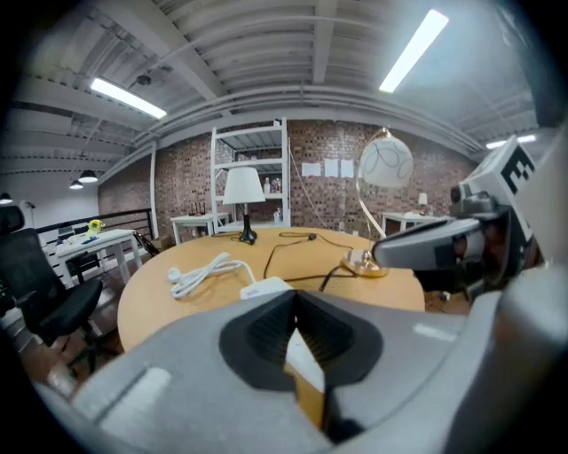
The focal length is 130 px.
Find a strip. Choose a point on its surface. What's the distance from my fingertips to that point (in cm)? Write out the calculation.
Where the fingertips would meet: at (295, 285), depth ≈ 11.0 cm
Strip: at (265, 286), depth ≈ 23.8 cm
Forward = object depth − fingertip depth = 23.8 − 11.0 = 12.8 cm
Right of the fingertips ≈ -4.8 cm
Down from the fingertips ≈ 6.6 cm
Distance = √(forward² + right² + down²) = √(12.8² + (-4.8)² + 6.6²) = 15.2 cm
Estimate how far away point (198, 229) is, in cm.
200.6
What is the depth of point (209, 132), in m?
1.791
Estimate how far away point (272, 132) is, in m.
1.342
